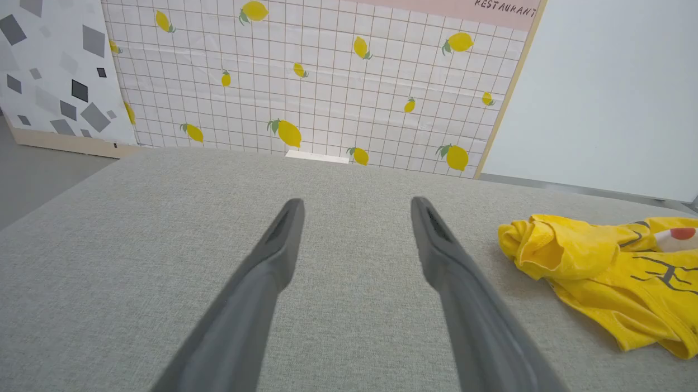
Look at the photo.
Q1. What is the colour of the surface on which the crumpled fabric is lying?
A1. Light grey.

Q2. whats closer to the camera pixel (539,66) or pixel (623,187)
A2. pixel (539,66)

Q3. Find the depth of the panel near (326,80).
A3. approximately 0.829m

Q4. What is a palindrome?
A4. A palindrome is a word or phrase that reads the same forwards and backwards.

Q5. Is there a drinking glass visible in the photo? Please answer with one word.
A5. No

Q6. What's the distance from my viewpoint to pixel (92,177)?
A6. approximately 0.349m

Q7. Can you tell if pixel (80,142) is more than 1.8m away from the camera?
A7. no

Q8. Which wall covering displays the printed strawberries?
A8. The printed fruits are lemons, not strawberries.

